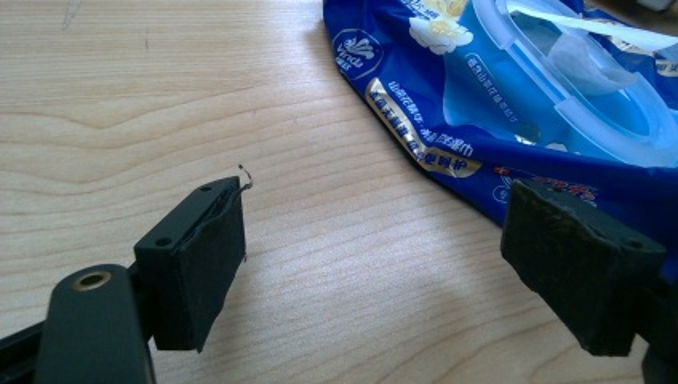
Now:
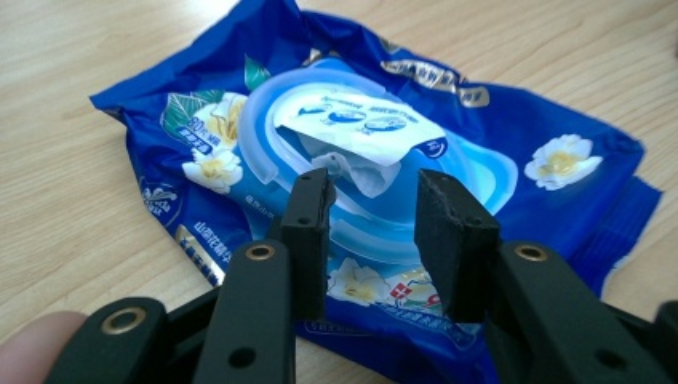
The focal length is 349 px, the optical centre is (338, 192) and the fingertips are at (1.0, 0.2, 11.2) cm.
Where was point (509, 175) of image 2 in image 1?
out of view
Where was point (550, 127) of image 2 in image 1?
out of view
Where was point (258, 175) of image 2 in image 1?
[494, 40]
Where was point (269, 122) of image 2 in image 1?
[499, 7]
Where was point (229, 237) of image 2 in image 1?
[420, 103]
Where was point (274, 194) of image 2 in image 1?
[499, 63]
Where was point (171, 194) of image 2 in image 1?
[370, 52]
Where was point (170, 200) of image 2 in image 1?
[364, 58]
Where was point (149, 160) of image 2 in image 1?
[370, 10]
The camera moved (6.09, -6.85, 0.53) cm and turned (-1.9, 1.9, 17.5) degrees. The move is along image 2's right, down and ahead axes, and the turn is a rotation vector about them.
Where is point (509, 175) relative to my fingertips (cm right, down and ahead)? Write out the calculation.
Match in image 1: out of view, so can't triangulate
Depth ≈ 13.4 cm
Right of the camera = (x − centre x) × depth / focal length = (509 − 338) × 13.4 / 349 = 6.6 cm
Down from the camera = (y − centre y) × depth / focal length = (175 − 192) × 13.4 / 349 = -0.7 cm
From the fingertips = (right, down, depth) − fingertips = (6.6, -0.7, 13.4) − (1.0, 0.2, 11.2) = (5.6, -0.9, 2.2) cm
Is that point where the fingertips would close? no
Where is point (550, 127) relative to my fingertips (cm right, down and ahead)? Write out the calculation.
Match in image 1: out of view, so can't triangulate
Depth ≈ 13.0 cm
Right of the camera = (x − centre x) × depth / focal length = (550 − 338) × 13.0 / 349 = 7.9 cm
Down from the camera = (y − centre y) × depth / focal length = (127 − 192) × 13.0 / 349 = -2.4 cm
From the fingertips = (right, down, depth) − fingertips = (7.9, -2.4, 13.0) − (1.0, 0.2, 11.2) = (6.9, -2.6, 1.8) cm
Is that point where the fingertips would close? no
